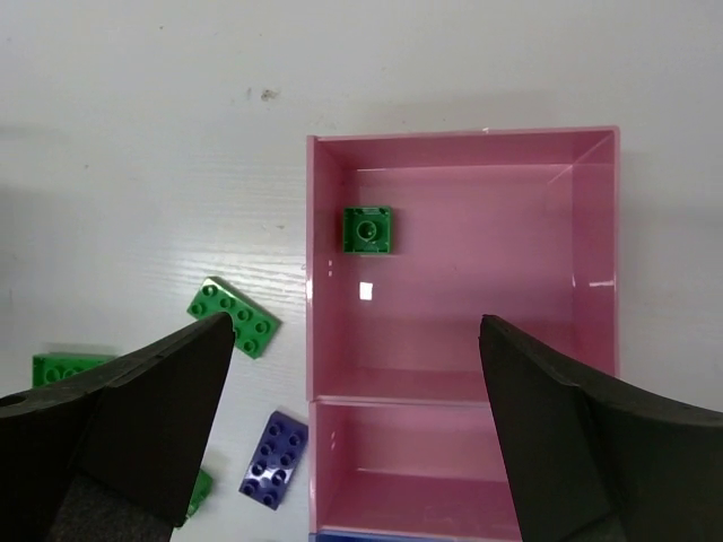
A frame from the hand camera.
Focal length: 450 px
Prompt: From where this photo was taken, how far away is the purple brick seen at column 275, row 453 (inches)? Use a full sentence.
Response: The purple brick seen at column 275, row 453 is at a depth of 12.5 in.

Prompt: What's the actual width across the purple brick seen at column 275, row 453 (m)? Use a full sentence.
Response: The real-world width of the purple brick seen at column 275, row 453 is close to 0.032 m.

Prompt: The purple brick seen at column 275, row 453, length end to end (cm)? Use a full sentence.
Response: Based on the photo, the length of the purple brick seen at column 275, row 453 is estimated at 6.6 cm.

